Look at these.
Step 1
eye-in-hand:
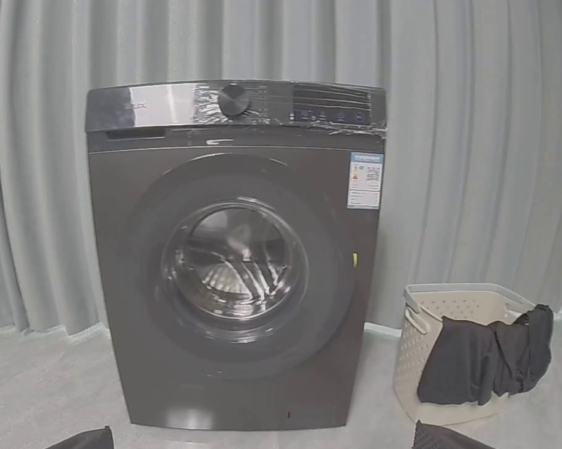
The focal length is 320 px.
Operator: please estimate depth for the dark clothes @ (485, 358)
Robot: 67.9 cm
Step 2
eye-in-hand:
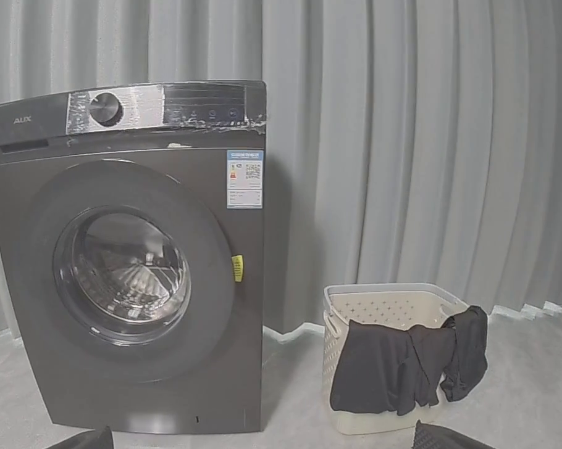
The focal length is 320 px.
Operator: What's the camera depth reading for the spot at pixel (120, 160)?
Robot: 56.1 cm
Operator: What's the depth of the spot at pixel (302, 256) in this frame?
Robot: 123.9 cm
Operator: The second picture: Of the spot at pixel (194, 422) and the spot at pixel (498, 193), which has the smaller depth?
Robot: the spot at pixel (194, 422)
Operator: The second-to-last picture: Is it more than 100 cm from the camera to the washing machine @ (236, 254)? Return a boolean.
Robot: false
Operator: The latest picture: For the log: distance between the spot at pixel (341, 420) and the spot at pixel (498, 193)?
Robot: 125.2 cm
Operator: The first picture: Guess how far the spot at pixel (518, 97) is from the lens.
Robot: 123.5 cm
